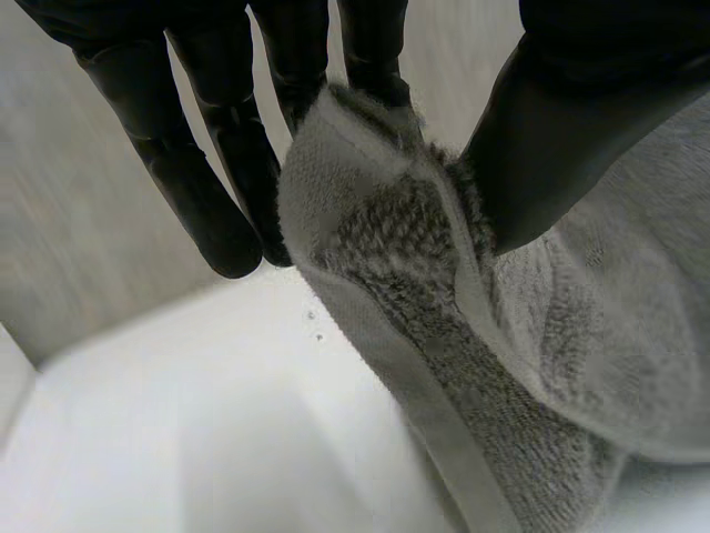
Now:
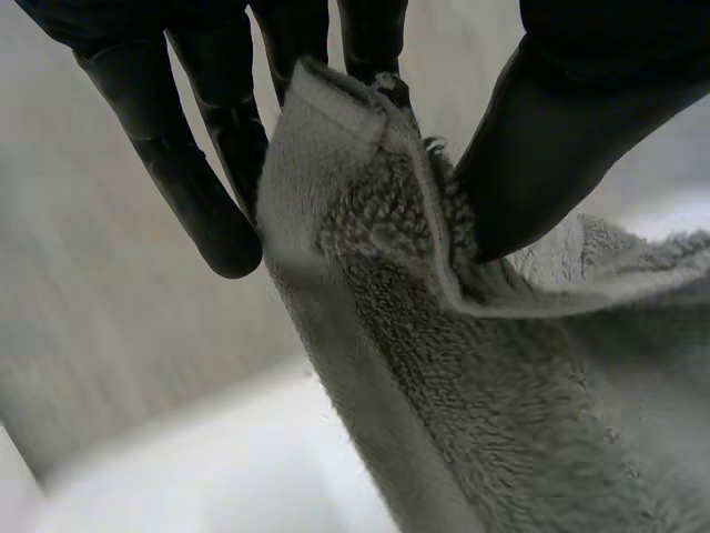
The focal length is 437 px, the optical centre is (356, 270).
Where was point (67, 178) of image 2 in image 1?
[38, 71]
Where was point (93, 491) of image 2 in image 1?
[95, 373]
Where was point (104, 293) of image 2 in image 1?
[87, 193]
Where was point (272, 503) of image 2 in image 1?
[264, 369]
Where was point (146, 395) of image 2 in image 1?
[135, 293]
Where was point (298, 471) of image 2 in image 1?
[285, 345]
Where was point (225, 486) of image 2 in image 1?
[220, 360]
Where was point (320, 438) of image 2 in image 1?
[303, 319]
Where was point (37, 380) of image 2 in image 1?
[27, 277]
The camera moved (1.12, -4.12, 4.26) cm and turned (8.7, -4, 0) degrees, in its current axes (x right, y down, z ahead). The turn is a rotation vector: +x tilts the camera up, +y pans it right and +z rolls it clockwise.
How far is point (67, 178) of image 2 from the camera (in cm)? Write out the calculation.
Same point in image 1: (38, 71)
Lens distortion: small
Corrected for the turn = (38, 71) rotated by (-8.7, 4, 0) degrees = (97, 153)
Parallax in x = 97 − 67 = 30 px
Pixels from centre = 97 − 356 = -259 px
Depth = (focal length × move right − pixels from centre × move ahead) / parallax = (437 × 1.12 − (-259) × 4.26) / 30 = (489.44 − (-1103.34)) / 30 = 1592.78 / 30 = 53.1 cm
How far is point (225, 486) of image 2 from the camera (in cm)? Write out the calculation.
Same point in image 1: (220, 360)
Lens distortion: small
Corrected for the turn = (220, 360) rotated by (-8.7, 4, 0) degrees = (248, 429)
Parallax in y = 429 − 486 = -57 px
Pixels from centre = 429 − 270 = 159 px
Depth = (focal length × move down − pixels from centre × move ahead) / parallax = (437 × (-4.12) − 159 × 4.26) / (-57) = (-1800.44 − 677.34) / (-57) = -2477.78 / (-57) = 43.5 cm
